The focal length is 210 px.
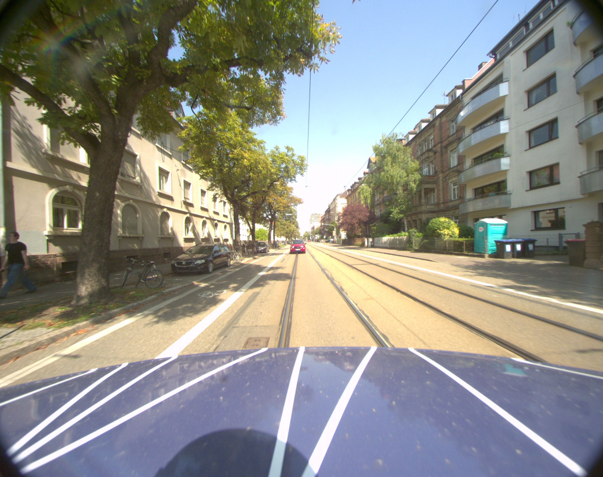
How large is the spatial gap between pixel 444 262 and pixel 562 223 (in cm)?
1207

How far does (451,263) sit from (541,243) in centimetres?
819

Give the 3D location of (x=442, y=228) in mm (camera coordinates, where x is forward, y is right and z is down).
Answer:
(16497, 10893, -975)

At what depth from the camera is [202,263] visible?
33.0 feet

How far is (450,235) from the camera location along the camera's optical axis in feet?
53.7

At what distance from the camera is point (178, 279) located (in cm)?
986

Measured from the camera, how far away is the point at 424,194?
27711mm

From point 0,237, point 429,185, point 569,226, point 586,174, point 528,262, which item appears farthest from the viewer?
point 429,185

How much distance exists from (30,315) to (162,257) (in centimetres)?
1003

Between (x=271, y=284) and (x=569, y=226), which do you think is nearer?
(x=271, y=284)

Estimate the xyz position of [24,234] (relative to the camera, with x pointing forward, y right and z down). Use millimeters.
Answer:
(7196, -9463, -204)

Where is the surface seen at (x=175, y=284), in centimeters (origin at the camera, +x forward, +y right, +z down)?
(859, -514, 177)

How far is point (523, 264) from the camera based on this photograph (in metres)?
10.2

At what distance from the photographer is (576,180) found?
12442 mm

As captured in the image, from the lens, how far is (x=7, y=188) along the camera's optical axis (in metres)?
6.79

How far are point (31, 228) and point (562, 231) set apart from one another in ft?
87.2

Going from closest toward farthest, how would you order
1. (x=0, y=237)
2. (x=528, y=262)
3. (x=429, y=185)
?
(x=0, y=237) < (x=528, y=262) < (x=429, y=185)

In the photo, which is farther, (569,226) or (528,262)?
(569,226)

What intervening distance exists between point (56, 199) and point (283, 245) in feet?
151

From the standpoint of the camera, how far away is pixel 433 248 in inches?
681

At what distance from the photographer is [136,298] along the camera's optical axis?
6.26 metres

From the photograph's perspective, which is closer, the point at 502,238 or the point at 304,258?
the point at 502,238

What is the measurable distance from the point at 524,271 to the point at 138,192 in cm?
1962
